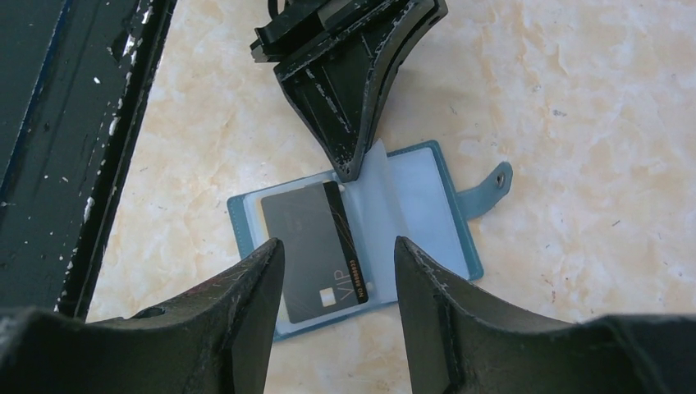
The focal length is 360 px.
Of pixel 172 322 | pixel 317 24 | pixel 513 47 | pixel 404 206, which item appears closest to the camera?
pixel 172 322

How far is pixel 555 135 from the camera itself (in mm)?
267

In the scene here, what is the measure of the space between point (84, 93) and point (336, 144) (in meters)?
0.201

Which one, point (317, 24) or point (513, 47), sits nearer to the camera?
point (317, 24)

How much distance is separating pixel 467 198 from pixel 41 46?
340mm

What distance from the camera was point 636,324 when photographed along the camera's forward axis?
0.109 feet

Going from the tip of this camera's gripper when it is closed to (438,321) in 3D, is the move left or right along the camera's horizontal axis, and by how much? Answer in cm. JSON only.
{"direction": "right", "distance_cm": 2.5}

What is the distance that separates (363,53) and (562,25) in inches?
7.48

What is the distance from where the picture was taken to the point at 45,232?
25.0 centimetres

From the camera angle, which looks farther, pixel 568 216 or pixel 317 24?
pixel 568 216

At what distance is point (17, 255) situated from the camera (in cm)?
24.7

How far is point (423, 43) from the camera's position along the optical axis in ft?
0.910

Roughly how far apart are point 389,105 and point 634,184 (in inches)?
7.56

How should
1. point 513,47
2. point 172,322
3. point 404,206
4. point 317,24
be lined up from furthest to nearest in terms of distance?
point 513,47 > point 404,206 > point 317,24 > point 172,322

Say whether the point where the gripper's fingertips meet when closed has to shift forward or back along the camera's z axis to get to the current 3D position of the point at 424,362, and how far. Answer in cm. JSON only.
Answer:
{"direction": "back", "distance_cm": 5.2}

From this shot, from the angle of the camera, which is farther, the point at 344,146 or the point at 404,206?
the point at 404,206

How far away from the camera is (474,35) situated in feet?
0.915

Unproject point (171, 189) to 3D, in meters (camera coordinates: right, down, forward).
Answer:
(-0.129, -0.008, 0.259)

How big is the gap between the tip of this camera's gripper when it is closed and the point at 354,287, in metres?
0.094

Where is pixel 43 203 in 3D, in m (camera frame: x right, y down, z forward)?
(-0.220, 0.003, 0.253)

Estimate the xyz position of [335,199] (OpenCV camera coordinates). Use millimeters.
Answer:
(-9, 0, 243)

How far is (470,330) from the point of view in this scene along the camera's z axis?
0.064 meters

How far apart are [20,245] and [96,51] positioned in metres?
0.154

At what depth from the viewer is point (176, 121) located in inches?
10.48

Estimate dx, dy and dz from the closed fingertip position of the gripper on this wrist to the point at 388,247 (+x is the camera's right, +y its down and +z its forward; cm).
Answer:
(3.2, 1.2, 9.5)

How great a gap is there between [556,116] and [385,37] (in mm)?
164

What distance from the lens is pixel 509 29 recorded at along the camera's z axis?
280 millimetres
